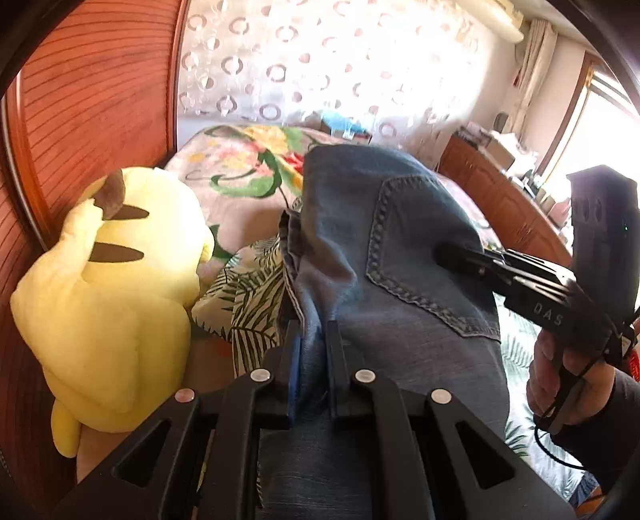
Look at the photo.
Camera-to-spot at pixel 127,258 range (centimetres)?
23.2 cm
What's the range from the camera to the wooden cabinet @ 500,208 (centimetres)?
132.1 cm
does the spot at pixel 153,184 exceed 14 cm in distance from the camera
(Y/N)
Y
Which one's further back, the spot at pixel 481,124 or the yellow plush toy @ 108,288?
The spot at pixel 481,124
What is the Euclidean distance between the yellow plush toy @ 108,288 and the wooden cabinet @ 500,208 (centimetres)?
194.8 cm
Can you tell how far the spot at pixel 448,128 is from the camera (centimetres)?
163.6 cm
